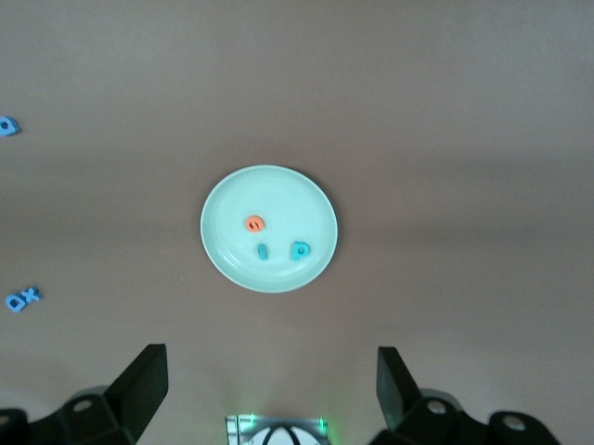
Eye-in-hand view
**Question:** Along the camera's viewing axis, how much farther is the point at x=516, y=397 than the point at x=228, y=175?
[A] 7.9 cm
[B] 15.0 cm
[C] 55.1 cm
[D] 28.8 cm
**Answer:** [B] 15.0 cm

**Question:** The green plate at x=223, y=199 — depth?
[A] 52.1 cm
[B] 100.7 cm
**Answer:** [A] 52.1 cm

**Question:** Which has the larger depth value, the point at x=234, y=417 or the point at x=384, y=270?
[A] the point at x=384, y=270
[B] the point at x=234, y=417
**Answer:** [B] the point at x=234, y=417

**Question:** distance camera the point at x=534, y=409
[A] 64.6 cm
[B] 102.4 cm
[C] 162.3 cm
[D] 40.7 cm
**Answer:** [A] 64.6 cm

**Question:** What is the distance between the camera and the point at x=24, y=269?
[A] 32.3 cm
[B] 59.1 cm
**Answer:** [B] 59.1 cm

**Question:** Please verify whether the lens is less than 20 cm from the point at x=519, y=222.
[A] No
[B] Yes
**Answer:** [A] No

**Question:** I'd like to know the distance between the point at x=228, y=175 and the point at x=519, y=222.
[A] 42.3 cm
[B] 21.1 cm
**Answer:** [A] 42.3 cm

